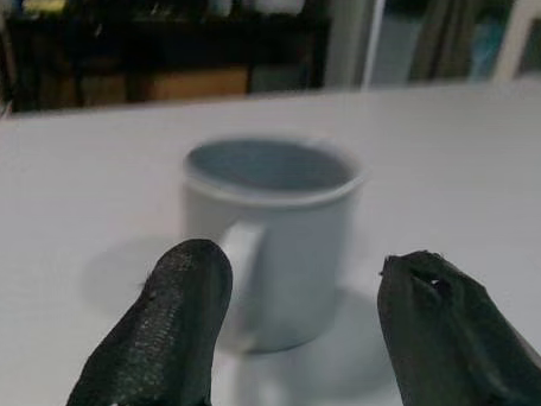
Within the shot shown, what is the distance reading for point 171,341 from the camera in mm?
64

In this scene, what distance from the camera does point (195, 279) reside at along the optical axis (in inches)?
3.03

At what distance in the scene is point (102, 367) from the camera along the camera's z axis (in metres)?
0.06

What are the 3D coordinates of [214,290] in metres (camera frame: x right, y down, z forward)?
(-0.010, 0.015, 0.081)

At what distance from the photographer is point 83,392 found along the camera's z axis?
0.06 meters

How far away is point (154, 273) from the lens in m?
0.08

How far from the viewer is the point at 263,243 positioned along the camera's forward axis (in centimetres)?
20.5

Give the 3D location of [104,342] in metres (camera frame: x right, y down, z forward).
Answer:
(-0.024, 0.020, 0.068)

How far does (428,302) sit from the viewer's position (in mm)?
78

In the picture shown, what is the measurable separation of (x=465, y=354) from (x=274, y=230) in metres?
0.14

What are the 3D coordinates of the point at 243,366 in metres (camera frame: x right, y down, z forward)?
(-0.013, 0.080, 0.233)

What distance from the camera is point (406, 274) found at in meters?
0.09

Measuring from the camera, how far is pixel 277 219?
0.659 feet
